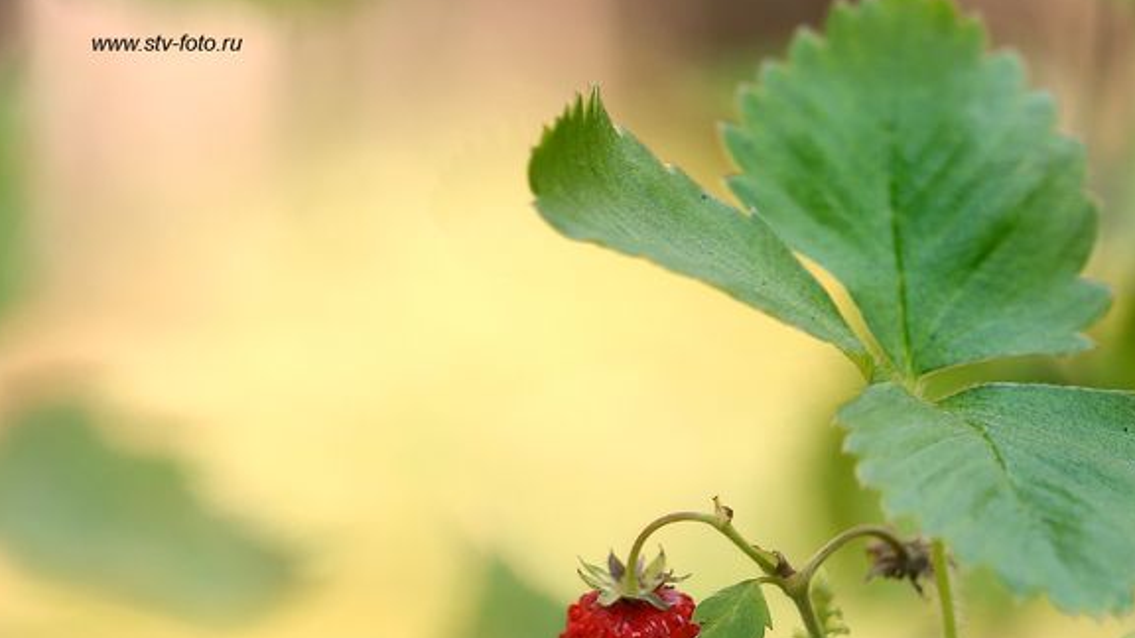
Give me the range from the camera to the strawberry calyx. Answer in a sentence. It's about 20.5 centimetres away.
I want to know how far the surface at 842,81 is from the camera. Answer in a sentence. The surface at 842,81 sits about 22.2 centimetres away.
Camera-to-green stem at 791,589 range? Answer in a sentence. I'd say 19.1 centimetres.
Let me know the depth of the green leaf at 923,182. Answer in a sentence. That's 21.6 centimetres.
